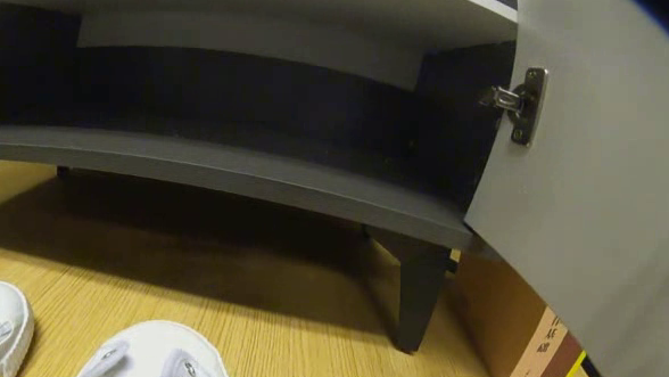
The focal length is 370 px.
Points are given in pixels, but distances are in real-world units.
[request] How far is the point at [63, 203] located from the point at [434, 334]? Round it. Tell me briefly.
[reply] My estimate is 18 inches.
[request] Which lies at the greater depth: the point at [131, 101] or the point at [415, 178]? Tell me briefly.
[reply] It would be the point at [131, 101].
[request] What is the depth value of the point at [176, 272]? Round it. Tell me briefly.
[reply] Somewhere near 12 inches.
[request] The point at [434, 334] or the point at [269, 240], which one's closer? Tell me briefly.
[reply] The point at [434, 334].
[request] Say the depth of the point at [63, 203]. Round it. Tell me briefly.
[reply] Estimated at 14 inches.
